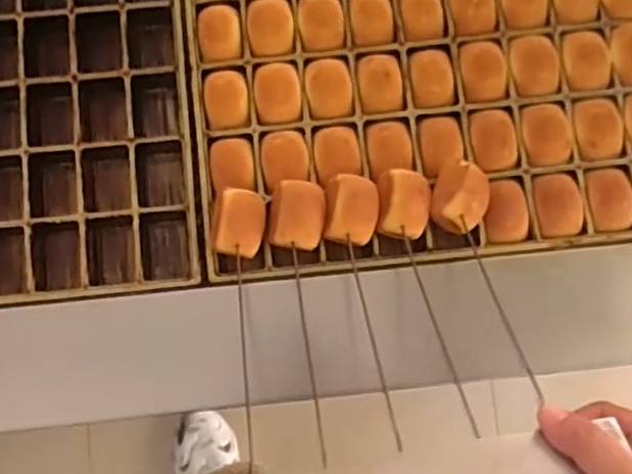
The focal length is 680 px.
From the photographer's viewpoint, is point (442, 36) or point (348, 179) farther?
point (442, 36)

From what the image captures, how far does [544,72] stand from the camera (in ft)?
2.06

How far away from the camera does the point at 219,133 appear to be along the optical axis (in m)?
0.62

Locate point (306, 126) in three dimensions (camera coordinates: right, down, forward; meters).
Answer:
(-0.009, -0.102, 0.624)

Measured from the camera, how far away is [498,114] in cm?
61.8

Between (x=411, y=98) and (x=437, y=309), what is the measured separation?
20.1cm

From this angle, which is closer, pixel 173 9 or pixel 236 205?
pixel 236 205

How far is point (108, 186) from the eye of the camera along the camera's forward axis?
2.103 feet

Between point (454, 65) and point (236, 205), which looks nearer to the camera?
point (236, 205)

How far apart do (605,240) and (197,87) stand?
0.39 m

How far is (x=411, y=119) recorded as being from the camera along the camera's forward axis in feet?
2.06

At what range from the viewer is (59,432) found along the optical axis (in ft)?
4.32

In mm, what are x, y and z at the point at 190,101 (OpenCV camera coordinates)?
(-116, -125, 622)

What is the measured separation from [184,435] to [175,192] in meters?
0.76

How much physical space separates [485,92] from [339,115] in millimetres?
135

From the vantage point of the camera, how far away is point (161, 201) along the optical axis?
644 mm

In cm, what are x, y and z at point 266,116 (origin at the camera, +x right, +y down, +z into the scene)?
(-4.5, -11.1, 62.7)

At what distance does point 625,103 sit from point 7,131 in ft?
1.91

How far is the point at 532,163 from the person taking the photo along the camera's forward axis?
618 millimetres

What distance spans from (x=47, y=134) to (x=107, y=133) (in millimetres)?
61

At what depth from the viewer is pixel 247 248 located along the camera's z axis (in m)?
0.58
